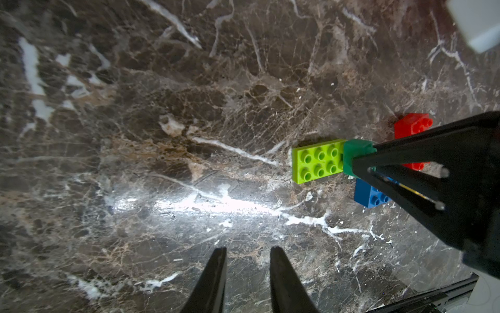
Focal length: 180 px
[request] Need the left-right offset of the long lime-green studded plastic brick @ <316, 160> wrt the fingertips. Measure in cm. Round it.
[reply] right by 7 cm
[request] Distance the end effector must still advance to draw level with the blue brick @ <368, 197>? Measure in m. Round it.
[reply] around 0.10 m
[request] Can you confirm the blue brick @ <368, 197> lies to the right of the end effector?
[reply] yes
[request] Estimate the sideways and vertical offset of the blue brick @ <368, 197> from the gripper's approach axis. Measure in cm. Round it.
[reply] right by 14 cm; down by 4 cm
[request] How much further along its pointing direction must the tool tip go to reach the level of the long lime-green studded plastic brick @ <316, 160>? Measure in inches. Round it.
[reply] around 3 in
